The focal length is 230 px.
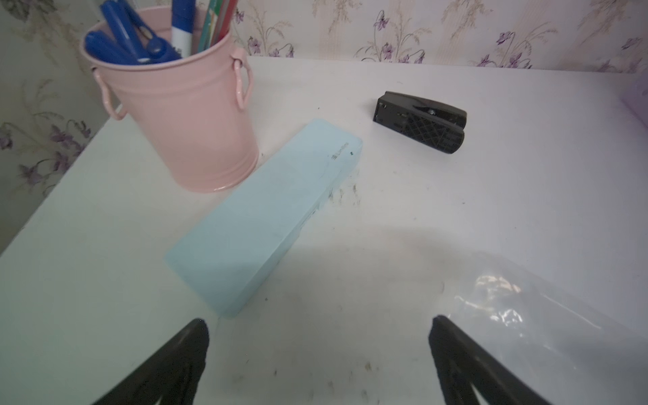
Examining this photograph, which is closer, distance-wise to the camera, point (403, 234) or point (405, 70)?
point (403, 234)

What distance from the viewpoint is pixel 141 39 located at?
170 mm

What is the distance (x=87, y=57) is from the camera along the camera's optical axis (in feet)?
0.450

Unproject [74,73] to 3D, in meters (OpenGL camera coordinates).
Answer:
(-0.320, 0.154, -0.294)

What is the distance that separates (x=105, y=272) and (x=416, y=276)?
25.5 centimetres

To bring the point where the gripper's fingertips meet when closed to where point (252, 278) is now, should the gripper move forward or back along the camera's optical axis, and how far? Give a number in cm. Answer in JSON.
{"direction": "forward", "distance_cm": 6.9}

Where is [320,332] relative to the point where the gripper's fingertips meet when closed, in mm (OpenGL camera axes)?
(0, -40, -70)

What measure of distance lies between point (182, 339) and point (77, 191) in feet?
0.812

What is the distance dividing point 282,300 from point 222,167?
0.393ft

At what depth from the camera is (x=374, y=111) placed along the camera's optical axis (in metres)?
0.286

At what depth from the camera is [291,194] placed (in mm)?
202

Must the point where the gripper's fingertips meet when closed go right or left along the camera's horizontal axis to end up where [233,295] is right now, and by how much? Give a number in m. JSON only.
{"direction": "left", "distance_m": 0.060}

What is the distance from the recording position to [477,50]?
1.371ft

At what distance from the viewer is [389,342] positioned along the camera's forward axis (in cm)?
16.3

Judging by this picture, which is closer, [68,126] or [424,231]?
[424,231]

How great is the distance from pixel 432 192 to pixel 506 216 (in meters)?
0.071

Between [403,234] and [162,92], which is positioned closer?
[162,92]

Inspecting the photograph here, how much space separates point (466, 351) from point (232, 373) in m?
0.146

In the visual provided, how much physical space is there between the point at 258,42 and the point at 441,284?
1.455 ft

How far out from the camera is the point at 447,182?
245 mm

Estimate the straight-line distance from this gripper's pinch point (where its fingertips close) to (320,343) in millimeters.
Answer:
80

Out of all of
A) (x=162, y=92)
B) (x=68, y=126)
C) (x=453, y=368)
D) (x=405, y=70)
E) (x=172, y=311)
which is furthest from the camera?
(x=405, y=70)

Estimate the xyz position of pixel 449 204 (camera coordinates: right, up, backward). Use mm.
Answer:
(130, -4, -229)

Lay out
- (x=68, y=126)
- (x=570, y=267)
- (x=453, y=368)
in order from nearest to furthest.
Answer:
(x=453, y=368) < (x=570, y=267) < (x=68, y=126)

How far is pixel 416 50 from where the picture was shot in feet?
1.363

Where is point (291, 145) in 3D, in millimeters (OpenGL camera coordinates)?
(-31, 53, -234)

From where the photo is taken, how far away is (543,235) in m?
0.213
